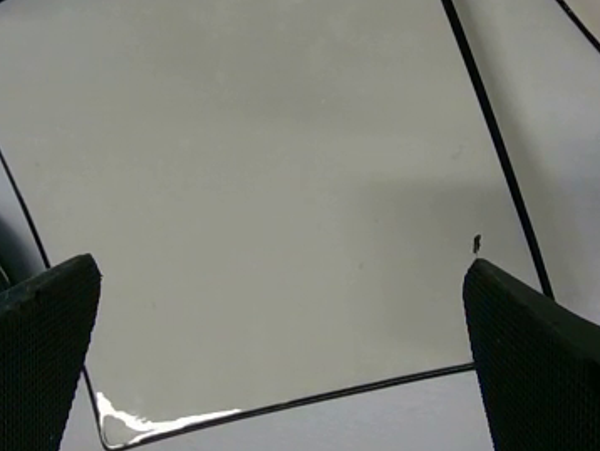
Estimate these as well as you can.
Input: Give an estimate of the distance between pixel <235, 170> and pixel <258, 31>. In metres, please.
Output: I'd say 0.059 m.
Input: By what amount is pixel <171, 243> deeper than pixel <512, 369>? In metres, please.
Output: That's about 0.185 m.
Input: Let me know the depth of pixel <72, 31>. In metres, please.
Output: I'd estimate 0.292 m.
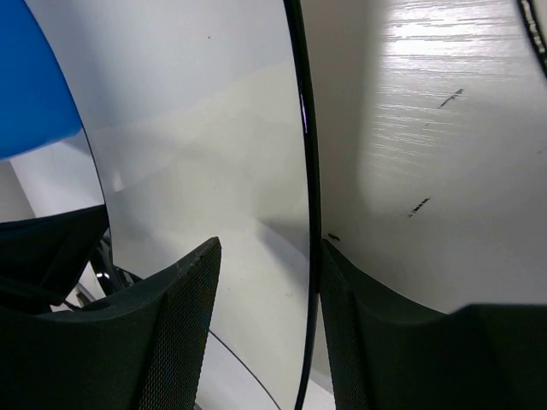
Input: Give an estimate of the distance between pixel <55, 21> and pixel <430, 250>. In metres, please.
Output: I'd say 0.266 m.
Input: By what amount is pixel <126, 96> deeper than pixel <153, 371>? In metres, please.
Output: That's about 0.131 m.
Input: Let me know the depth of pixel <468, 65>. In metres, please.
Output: I'd estimate 0.083 m.
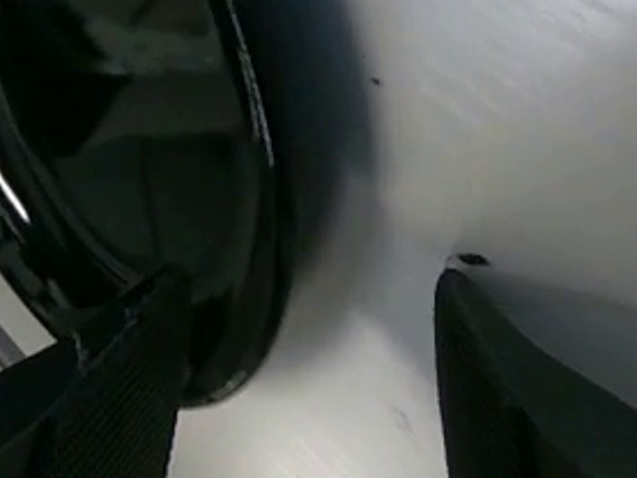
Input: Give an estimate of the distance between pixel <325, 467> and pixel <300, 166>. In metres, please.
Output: I'd say 0.074 m.
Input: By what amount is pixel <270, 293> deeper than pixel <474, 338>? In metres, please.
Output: That's about 0.048 m.
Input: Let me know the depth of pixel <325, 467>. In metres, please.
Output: I'd estimate 0.202 m.
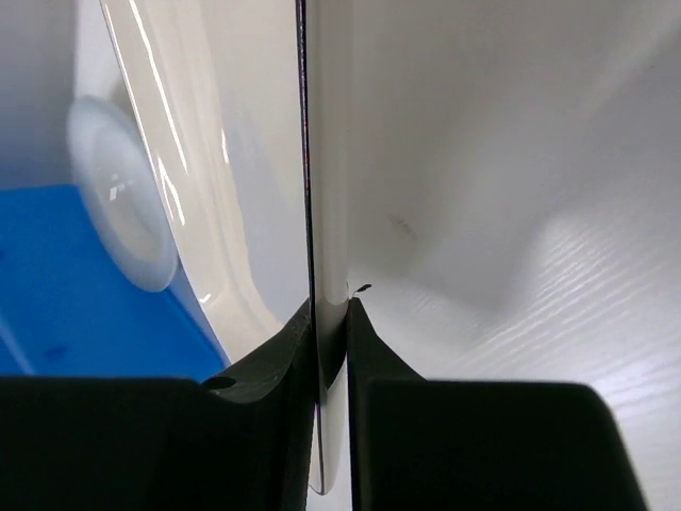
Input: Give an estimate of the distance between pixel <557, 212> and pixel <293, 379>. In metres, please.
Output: I'd say 0.148 m.
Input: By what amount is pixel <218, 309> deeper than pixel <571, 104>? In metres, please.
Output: That's about 0.076 m.
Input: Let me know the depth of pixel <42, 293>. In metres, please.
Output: I'd estimate 0.374 m.
